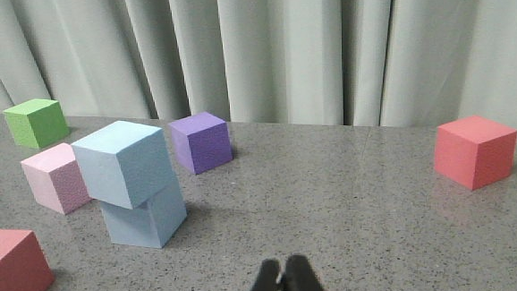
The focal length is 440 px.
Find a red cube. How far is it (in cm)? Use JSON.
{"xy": [474, 145], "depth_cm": 48.5}
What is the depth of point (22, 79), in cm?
83.2
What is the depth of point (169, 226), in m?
0.473
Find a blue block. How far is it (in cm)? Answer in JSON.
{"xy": [123, 162], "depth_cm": 40.1}
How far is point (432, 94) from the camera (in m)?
0.667
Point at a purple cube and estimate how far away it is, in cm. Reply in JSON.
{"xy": [201, 141], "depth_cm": 58.6}
